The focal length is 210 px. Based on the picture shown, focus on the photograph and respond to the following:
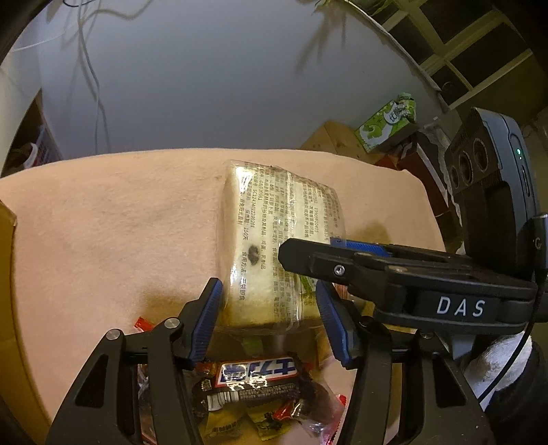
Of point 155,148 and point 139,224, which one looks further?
point 155,148

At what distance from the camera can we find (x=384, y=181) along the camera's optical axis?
0.956 ft

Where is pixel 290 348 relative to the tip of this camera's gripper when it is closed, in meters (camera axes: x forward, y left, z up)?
(0.013, -0.016, -0.062)

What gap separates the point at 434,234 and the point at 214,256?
1.404 ft

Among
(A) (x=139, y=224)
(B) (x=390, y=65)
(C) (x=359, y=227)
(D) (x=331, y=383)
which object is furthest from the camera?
(B) (x=390, y=65)

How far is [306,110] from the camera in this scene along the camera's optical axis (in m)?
0.642

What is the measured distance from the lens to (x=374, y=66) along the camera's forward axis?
18.13 inches

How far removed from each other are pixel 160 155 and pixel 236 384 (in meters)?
0.177

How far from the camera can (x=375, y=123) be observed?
0.688 m

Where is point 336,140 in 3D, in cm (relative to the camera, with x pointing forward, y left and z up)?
(73.3, -25.2, 32.8)

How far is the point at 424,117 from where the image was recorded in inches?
29.18

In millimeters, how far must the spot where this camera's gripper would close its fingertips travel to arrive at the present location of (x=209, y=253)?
48

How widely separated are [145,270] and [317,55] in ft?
2.018

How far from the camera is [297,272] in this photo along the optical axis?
109 mm

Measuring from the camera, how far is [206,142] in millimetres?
679

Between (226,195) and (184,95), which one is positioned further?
(184,95)

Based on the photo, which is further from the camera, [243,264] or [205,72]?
[205,72]

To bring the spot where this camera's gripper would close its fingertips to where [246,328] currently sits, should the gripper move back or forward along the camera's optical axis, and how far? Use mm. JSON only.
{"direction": "back", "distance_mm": 19}

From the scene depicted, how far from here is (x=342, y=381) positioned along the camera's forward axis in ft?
0.501

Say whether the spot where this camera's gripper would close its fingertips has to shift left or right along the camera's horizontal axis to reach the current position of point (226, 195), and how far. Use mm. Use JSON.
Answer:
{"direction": "left", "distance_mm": 29}

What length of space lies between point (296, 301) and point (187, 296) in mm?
72

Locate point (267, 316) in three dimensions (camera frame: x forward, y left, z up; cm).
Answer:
(11.5, 0.2, -5.3)

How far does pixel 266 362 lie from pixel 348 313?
0.241 ft

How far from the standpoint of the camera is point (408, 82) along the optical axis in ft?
1.711

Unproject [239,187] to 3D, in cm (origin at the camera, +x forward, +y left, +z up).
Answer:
(13.5, 2.0, 2.5)

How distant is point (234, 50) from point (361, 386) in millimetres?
580

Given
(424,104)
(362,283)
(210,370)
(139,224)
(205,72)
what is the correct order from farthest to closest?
(424,104), (205,72), (139,224), (210,370), (362,283)
